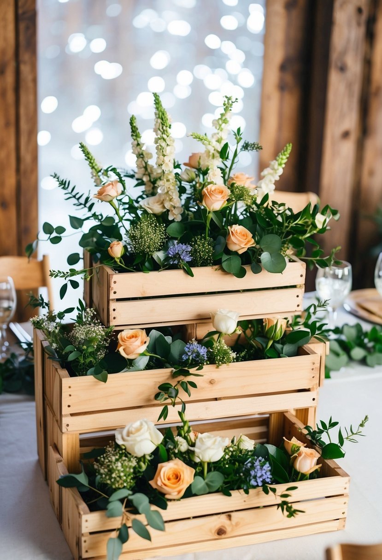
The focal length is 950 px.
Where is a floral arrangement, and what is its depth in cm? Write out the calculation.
Location: (187, 210)
Edge pixels: (44, 223), (337, 214)
Apparent span = √((337 - 44)² + (223 - 214)²) = 293 px
Actual span ≈ 47.8 cm
Depth = focal length · actual span / apparent span = 950 · 47.8 / 293 = 155.0 cm
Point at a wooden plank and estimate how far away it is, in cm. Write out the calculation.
Location: (225, 503)
Edge pixels: (82, 526), (342, 485)
Apparent span = √((342 - 82)² + (526 - 485)²) = 263 px
Actual span ≈ 37.8 cm
Depth = focal length · actual span / apparent span = 950 · 37.8 / 263 = 136.5 cm
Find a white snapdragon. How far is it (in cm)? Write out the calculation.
Location: (166, 162)
Edge pixels: (155, 94), (175, 220)
Apparent span = √((175 - 155)² + (220 - 94)²) = 128 px
Actual span ≈ 20.3 cm
Depth = focal length · actual span / apparent span = 950 · 20.3 / 128 = 150.7 cm
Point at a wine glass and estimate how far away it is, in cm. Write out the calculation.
Location: (334, 287)
Edge pixels: (329, 327), (337, 264)
Apparent span = √((337 - 329)² + (327 - 264)²) = 64 px
Actual span ≈ 13.7 cm
Depth = focal length · actual span / apparent span = 950 · 13.7 / 64 = 203.4 cm
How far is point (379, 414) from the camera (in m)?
1.789
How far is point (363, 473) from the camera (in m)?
1.582
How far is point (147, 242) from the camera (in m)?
1.494
